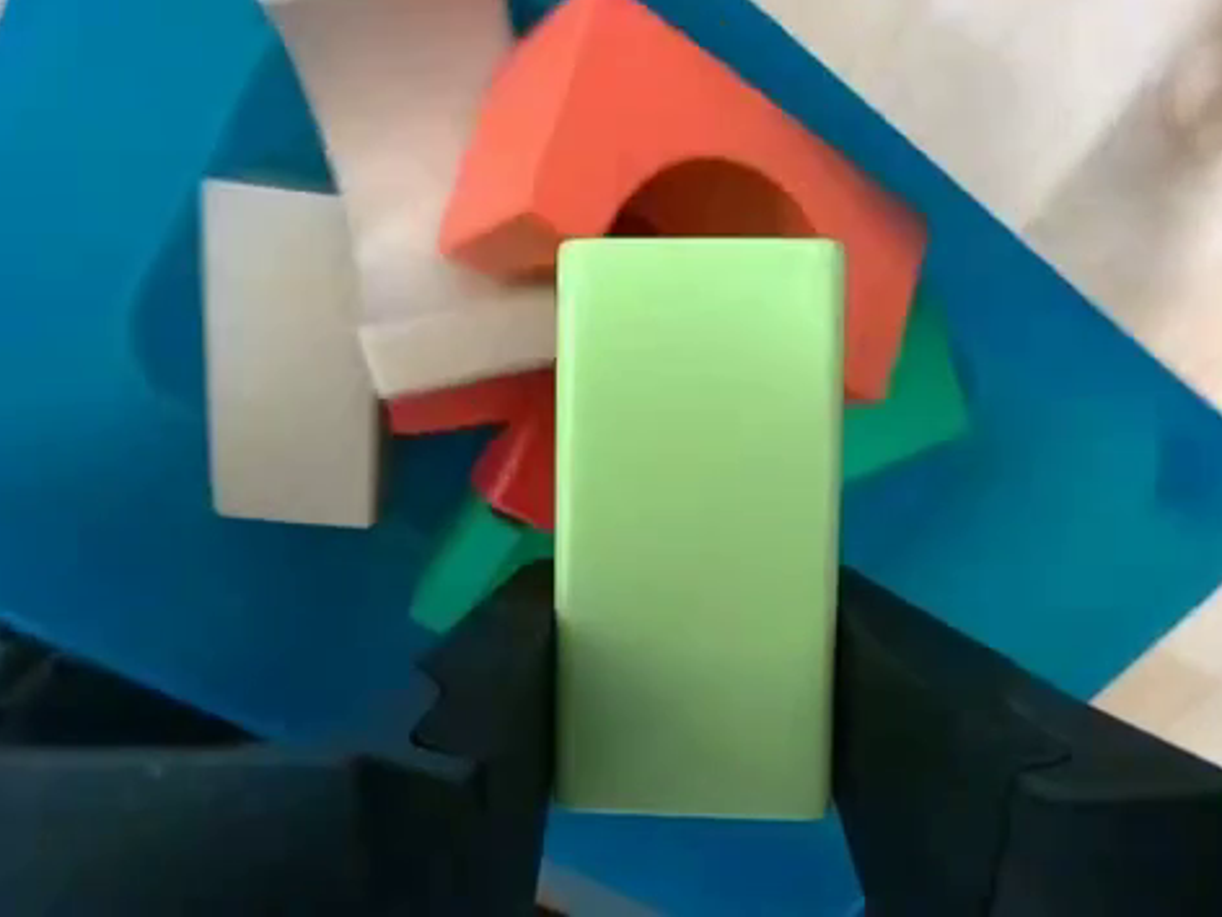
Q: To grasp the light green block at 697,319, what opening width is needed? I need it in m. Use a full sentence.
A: Side to side, the width of the light green block at 697,319 is about 0.028 meters.
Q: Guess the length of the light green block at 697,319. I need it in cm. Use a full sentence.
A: The true length of the light green block at 697,319, not its pixel size, is 5.8 centimeters.
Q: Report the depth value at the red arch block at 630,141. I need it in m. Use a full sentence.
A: Measured from the camera, the red arch block at 630,141 is 0.095 meters away.
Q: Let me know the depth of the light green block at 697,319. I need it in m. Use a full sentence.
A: The light green block at 697,319 appears at a camera distance of 0.084 meters.
